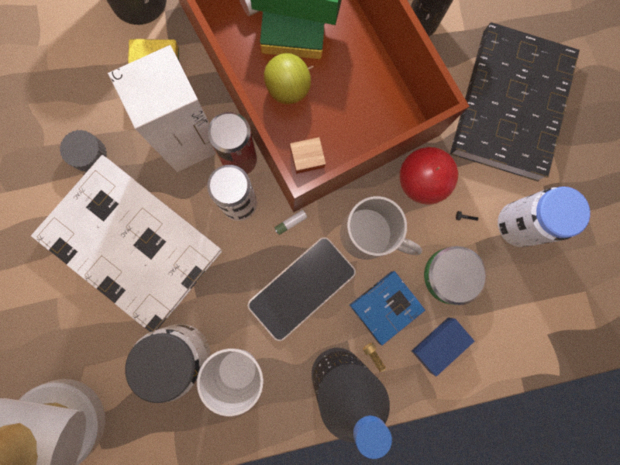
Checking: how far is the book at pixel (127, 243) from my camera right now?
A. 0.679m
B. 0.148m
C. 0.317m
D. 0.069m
A

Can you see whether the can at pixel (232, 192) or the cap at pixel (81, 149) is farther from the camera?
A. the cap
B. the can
A

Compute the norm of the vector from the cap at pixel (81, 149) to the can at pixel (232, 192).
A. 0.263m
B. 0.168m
A

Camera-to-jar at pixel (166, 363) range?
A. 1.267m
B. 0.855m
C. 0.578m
C

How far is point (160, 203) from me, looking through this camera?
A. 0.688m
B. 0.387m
A

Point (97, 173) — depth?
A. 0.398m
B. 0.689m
B

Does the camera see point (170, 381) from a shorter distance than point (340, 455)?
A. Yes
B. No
A

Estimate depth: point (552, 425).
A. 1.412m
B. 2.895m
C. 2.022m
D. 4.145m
A

